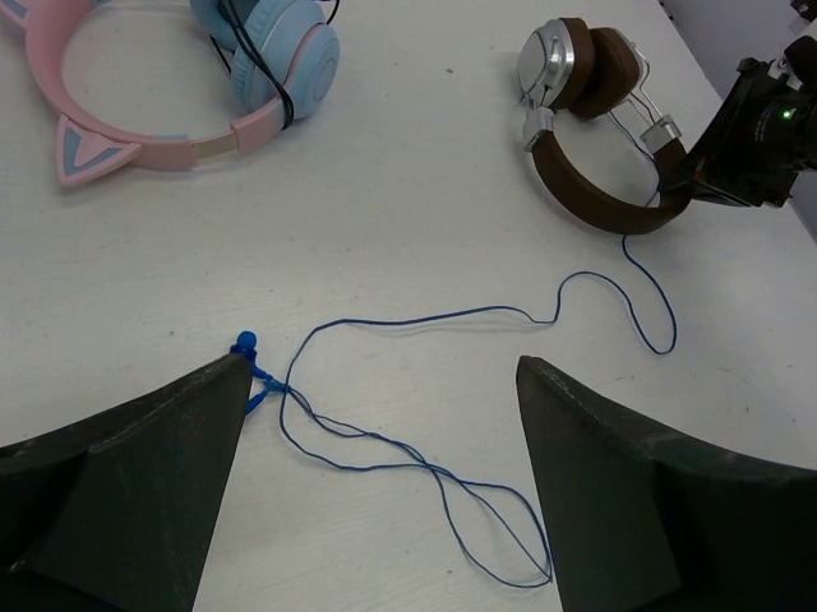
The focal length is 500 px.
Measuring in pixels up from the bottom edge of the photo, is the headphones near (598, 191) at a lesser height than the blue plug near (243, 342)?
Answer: no
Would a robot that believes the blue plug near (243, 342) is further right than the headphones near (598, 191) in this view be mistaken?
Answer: yes
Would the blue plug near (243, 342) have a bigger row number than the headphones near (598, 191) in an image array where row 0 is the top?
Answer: yes
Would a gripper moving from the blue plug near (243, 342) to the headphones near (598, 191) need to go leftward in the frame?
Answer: no
